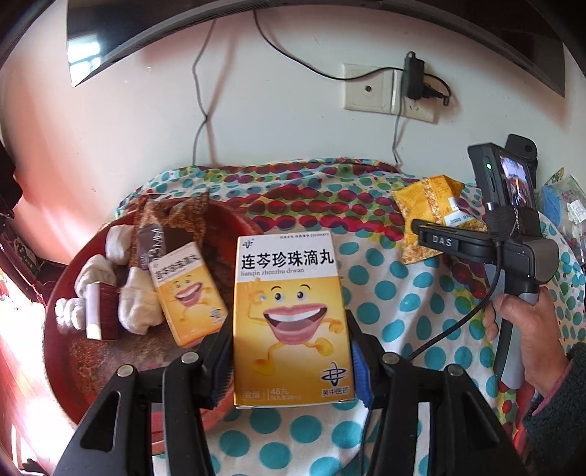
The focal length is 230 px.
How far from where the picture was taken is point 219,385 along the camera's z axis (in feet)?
0.21

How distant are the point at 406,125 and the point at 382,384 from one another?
0.42 m

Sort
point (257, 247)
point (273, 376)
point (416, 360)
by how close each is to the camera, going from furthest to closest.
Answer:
point (416, 360) > point (257, 247) > point (273, 376)

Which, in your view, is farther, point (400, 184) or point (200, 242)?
point (400, 184)

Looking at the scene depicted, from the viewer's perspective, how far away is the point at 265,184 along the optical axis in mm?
385

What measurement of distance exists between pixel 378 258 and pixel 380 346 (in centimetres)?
18.7

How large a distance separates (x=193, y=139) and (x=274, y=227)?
0.29m

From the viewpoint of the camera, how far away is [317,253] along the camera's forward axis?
0.11 m

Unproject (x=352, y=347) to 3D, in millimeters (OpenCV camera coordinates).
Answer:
(25, 45, 85)

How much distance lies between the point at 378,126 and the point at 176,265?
15.26 inches

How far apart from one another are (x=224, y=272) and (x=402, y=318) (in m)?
0.20

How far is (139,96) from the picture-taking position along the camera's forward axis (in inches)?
13.26

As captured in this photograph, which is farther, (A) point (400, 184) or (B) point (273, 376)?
(A) point (400, 184)

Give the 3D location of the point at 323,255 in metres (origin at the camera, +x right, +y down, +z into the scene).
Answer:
(0.015, 0.008, 0.110)

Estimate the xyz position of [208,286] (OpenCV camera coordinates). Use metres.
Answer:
(-0.074, 0.041, 0.186)

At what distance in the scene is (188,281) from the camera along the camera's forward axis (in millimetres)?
185

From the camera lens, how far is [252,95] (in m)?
0.35

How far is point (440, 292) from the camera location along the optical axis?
0.696 ft

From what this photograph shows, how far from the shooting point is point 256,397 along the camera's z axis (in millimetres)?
73

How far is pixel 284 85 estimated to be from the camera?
33.2 centimetres

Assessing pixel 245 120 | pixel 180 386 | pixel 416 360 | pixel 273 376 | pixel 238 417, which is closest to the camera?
pixel 180 386

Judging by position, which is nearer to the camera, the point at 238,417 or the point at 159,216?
the point at 238,417
